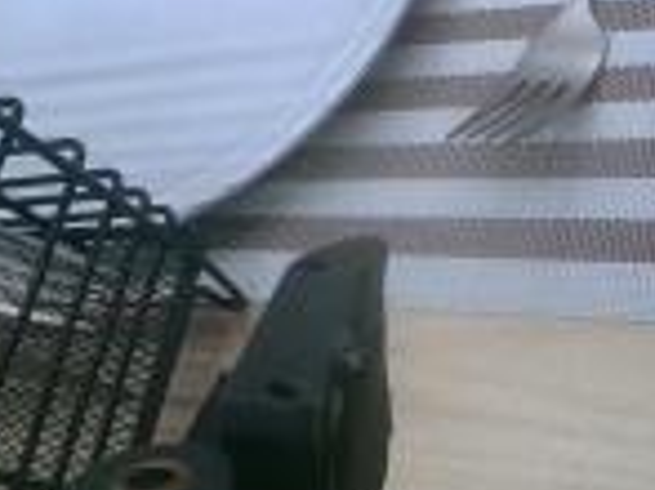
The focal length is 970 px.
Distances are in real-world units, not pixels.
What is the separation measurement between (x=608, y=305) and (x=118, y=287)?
117 millimetres

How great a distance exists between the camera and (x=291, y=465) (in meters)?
0.075

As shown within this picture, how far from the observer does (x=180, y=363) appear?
0.272 m

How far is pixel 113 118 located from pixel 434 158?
4.67 inches

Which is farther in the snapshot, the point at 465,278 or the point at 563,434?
the point at 465,278

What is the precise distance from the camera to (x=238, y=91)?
30.4 centimetres

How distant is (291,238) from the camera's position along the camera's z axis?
10.80 inches

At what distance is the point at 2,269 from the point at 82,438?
0.049 metres

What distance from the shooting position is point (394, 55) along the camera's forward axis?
0.286m

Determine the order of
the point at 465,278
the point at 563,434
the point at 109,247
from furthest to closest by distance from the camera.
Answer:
the point at 109,247, the point at 465,278, the point at 563,434

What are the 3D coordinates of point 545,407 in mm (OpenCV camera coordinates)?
(50, 37, 215)

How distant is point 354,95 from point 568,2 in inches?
2.66

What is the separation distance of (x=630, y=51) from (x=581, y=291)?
0.227 feet

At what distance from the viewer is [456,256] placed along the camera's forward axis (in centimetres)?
24.5

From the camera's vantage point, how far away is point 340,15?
29.8cm

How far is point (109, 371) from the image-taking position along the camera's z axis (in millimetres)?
272

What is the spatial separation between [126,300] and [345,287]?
0.180 meters

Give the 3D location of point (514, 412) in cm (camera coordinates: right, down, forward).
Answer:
(4.3, 3.8, 21.9)

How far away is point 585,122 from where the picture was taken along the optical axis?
0.244 m

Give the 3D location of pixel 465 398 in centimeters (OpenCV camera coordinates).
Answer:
(3.3, 3.6, 22.6)

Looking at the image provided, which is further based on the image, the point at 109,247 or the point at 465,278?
the point at 109,247

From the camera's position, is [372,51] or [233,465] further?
[372,51]

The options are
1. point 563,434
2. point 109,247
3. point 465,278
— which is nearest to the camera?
point 563,434
